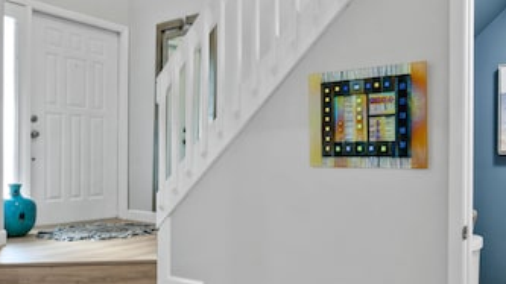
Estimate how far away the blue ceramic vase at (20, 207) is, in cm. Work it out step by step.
Edge pixels: (19, 183), (19, 237)
Actual size ≈ 40.0 cm
Apparent size = 237 − 183 = 54 px
Focal length ≈ 490 px
Depth = focal length × actual size / apparent size = 490 × 40.0 / 54 = 363.0 cm
